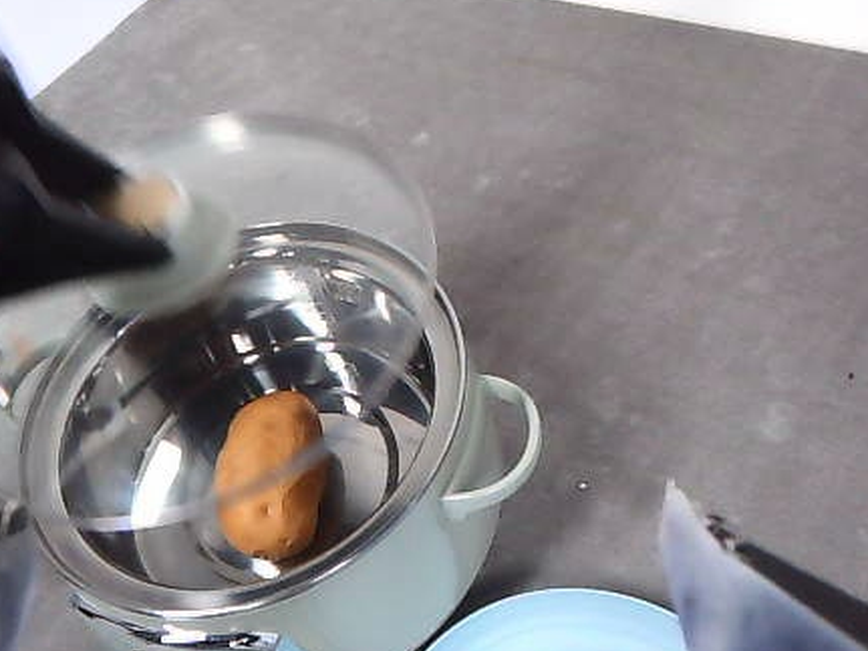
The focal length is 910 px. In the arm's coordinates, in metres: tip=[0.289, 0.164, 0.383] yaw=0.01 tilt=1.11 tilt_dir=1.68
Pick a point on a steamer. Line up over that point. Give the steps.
Steamer: at (391, 591)
Going straight down, the gripper lands: below the picture
Gap right in the picture ≈ -0.036 m
Gap up in the picture ≈ 0.129 m
Picture right, in the arm's axes = (cos(yaw), sin(yaw)) = (cos(0.01), sin(0.01)) = (1.000, 0.010)
Picture up, in the arm's axes = (-sin(yaw), cos(yaw)) = (-0.010, 1.000)
Move = gap right × picture right + gap up × picture up = -0.036 × (1.000, 0.010) + 0.129 × (-0.010, 1.000) = (-0.037, 0.129) m
Target = tip + move = (0.289, 0.164) + (-0.037, 0.129) = (0.252, 0.293) m
Distance to move = √((-0.037)² + 0.129²) = 0.134 m
Lined up to begin with (within 0.02 m)? 0.134 ≥ 0.02, so no
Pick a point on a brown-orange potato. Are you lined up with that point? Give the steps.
Brown-orange potato: at (266, 466)
Going straight down, the gripper lands: below the picture
Gap right in the picture ≈ -0.096 m
Gap up in the picture ≈ 0.197 m
Picture right, in the arm's axes = (cos(yaw), sin(yaw)) = (cos(0.01), sin(0.01)) = (1.000, 0.010)
Picture up, in the arm's axes = (-sin(yaw), cos(yaw)) = (-0.010, 1.000)
Move = gap right × picture right + gap up × picture up = -0.096 × (1.000, 0.010) + 0.197 × (-0.010, 1.000) = (-0.098, 0.196) m
Target = tip + move = (0.289, 0.164) + (-0.098, 0.196) = (0.191, 0.360) m
Distance to move = √((-0.098)² + 0.196²) = 0.219 m
Lined up (within 0.02 m)? 0.219 ≥ 0.02, so no
